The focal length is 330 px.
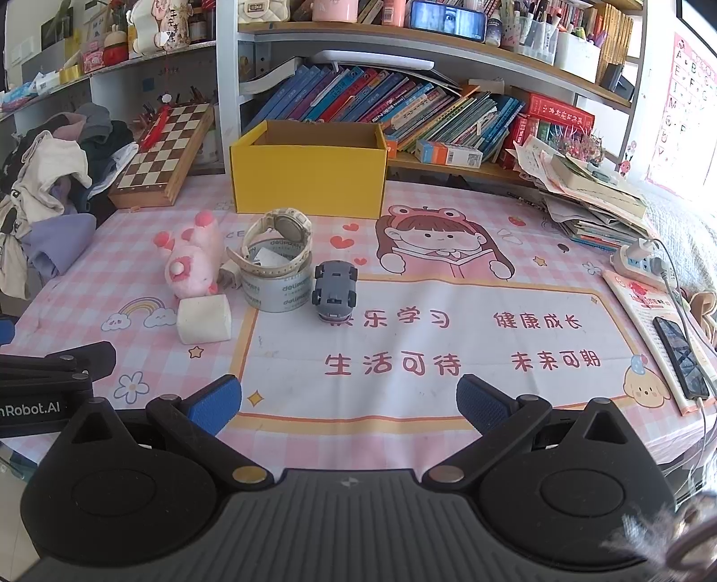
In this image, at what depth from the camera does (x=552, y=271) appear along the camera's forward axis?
458 millimetres

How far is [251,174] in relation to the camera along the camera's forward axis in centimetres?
47.8

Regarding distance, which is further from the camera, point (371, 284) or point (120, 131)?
point (120, 131)

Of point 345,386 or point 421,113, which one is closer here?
point 345,386

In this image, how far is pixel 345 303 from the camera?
326 mm

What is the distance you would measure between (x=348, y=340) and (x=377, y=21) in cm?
65.1

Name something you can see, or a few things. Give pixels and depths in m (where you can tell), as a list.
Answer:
- phone (681,354)
- yellow box (308,179): 0.483 m

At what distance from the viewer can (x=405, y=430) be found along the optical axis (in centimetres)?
26.1

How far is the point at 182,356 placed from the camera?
302 millimetres

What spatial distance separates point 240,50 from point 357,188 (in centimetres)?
50.8

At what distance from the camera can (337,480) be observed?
0.06m

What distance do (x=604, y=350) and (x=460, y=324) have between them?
21.0 centimetres

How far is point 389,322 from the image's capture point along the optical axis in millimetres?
355

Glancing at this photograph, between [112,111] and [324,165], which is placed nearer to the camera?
[324,165]

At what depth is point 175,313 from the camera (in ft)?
1.13

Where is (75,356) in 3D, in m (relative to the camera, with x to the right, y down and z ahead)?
(-0.124, 0.027, 0.113)

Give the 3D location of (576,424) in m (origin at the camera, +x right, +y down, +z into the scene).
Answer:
(0.057, 0.032, 0.065)

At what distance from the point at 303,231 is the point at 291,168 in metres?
0.18
